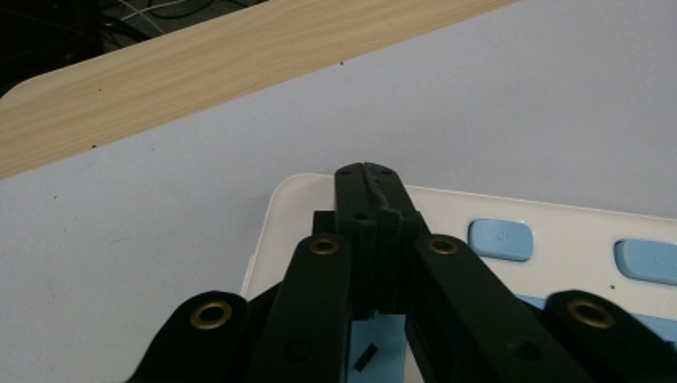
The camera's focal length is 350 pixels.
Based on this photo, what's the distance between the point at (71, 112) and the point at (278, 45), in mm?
~132 mm
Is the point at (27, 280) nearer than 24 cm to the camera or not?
Yes.
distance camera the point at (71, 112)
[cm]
20.8 cm.
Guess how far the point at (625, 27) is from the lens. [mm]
Estimated at 178 mm.
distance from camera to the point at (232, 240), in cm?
About 14.2 cm from the camera.
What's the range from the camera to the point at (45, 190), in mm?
The depth is 159 mm.
